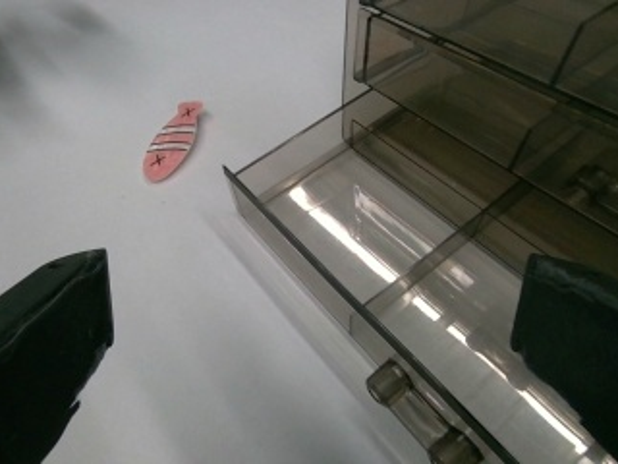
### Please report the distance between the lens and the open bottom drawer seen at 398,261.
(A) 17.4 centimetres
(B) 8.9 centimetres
(A) 17.4 centimetres

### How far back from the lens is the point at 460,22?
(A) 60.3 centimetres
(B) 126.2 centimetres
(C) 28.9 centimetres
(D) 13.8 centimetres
(D) 13.8 centimetres

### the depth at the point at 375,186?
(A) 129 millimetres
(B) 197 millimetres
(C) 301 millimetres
(B) 197 millimetres

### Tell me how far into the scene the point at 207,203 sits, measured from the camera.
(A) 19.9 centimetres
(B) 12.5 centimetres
(A) 19.9 centimetres

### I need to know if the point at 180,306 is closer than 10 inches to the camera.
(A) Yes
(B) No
(A) Yes

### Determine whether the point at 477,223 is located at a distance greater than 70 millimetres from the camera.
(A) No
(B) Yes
(B) Yes

